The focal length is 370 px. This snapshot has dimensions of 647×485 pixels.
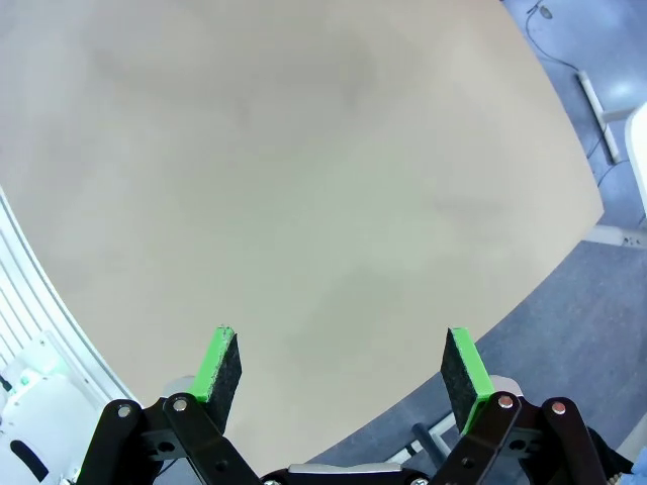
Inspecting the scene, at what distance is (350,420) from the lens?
1.206 ft

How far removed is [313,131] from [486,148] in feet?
0.611

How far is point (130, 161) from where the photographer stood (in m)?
0.301

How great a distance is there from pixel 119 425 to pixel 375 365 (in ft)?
1.021

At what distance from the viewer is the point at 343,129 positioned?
1.086ft

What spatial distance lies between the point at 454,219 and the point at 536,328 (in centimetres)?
141.7

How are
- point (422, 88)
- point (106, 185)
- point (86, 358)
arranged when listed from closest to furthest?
point (106, 185) < point (422, 88) < point (86, 358)

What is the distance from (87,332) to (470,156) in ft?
1.423

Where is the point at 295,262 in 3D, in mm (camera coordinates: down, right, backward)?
(9, -26, -338)

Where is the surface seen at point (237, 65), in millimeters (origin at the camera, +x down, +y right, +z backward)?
(-175, -81, -307)

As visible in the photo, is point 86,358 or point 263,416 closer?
point 263,416

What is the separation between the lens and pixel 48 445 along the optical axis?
34.0 cm

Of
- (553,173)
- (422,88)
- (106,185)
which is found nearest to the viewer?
(106,185)

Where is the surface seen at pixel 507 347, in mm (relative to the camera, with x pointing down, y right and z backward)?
(412, 800, -1430)

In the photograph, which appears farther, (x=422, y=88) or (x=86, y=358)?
(x=86, y=358)

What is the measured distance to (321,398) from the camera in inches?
14.15

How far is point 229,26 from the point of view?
300 mm

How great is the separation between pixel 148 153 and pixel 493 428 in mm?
333

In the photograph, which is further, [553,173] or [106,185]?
[553,173]

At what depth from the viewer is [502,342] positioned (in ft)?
4.663

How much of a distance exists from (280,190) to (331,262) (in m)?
0.081

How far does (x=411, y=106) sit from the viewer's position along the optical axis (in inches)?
13.34

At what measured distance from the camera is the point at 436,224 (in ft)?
1.173
